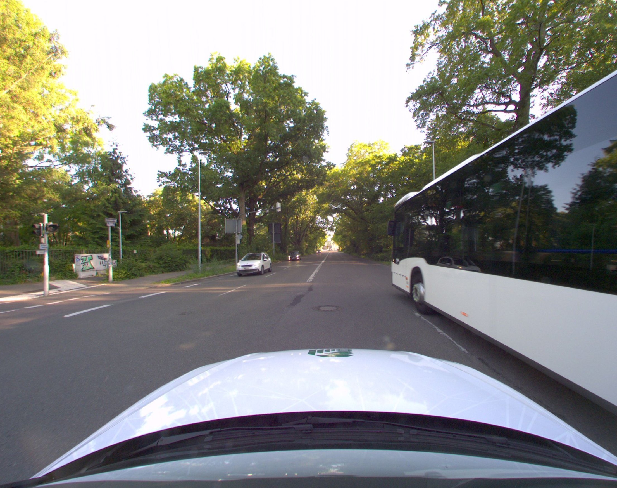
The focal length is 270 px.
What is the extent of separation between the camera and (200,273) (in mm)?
19015

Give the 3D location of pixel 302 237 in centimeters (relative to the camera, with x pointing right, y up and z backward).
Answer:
(-128, 172, -6917)

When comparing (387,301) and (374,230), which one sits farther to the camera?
(374,230)

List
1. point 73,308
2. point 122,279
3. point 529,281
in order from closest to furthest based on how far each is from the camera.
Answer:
point 529,281 < point 73,308 < point 122,279

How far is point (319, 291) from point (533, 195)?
21.9 feet

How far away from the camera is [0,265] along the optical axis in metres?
16.0

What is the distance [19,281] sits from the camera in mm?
15980

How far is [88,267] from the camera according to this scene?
18.4 m

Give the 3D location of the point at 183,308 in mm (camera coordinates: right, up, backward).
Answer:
(-3428, -1764, -7748)

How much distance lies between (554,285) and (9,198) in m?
27.7

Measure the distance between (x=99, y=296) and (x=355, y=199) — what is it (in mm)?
36834

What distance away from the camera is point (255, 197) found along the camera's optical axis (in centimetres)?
3375

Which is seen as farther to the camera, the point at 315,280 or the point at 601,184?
the point at 315,280

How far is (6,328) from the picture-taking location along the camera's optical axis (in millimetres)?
6653

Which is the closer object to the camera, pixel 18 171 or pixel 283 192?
pixel 18 171

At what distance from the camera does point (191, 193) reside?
21.8 m

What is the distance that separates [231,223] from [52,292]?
13.6 metres

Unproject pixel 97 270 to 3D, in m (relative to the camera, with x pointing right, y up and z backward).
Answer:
(-13.98, -1.72, -19.12)

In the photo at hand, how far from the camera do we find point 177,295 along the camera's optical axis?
10.6 m

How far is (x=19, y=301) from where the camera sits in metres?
11.2

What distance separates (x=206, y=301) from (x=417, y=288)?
642cm

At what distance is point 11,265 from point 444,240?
24.7 metres

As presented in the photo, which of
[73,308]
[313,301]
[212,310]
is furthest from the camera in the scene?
[73,308]
